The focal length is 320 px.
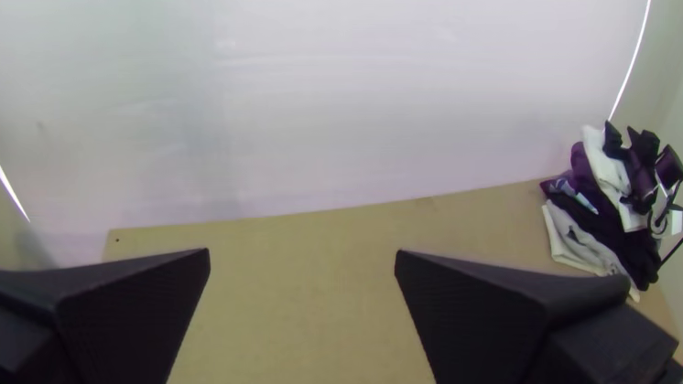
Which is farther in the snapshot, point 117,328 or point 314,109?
point 314,109

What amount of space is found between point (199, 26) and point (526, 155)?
881 mm

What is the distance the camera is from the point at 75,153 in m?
0.462

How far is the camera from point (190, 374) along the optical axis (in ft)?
1.084

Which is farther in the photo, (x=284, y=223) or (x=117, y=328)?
(x=284, y=223)

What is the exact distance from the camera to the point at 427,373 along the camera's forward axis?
0.373 m

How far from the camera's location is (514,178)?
87.0 centimetres

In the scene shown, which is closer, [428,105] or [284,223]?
[284,223]

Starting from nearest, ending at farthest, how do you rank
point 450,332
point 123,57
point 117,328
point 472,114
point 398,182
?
1. point 117,328
2. point 450,332
3. point 123,57
4. point 472,114
5. point 398,182

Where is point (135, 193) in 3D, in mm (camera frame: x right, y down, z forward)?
(-439, 7, 573)

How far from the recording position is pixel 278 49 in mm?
460

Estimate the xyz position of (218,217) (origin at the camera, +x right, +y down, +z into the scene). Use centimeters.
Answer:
(-27.9, 6.0, 68.2)

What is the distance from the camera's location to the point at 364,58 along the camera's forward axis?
1.668 ft

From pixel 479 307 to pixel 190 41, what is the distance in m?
0.501

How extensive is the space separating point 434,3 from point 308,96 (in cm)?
28.5

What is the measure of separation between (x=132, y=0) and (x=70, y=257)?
76.3 cm

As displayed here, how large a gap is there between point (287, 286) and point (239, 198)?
0.923 ft

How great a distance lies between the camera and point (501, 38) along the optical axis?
538 mm

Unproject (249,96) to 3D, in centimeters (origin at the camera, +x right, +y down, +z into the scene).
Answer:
(-15.4, -16.3, 50.3)

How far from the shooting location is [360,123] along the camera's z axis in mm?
602

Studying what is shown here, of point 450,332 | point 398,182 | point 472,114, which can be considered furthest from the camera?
point 398,182

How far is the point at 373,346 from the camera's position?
39.8 cm

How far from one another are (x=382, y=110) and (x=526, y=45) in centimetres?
38.0
